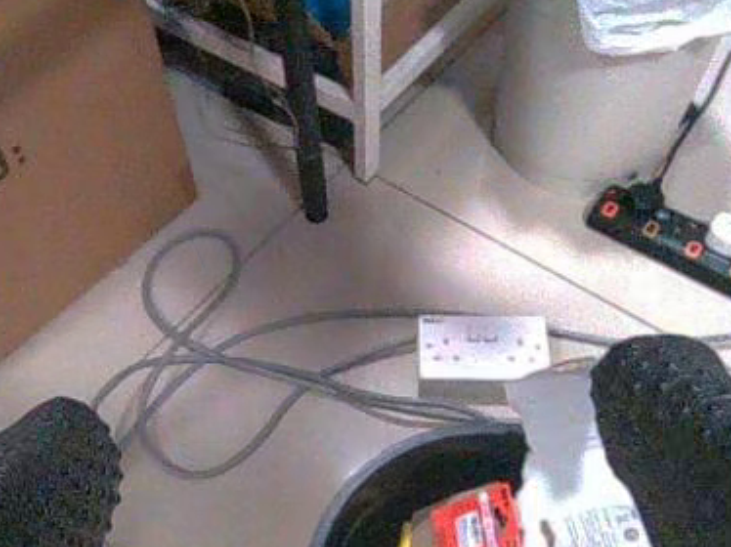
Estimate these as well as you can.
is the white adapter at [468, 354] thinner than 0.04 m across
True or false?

False

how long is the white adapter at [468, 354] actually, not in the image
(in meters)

0.139

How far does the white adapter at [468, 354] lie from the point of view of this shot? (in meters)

0.864

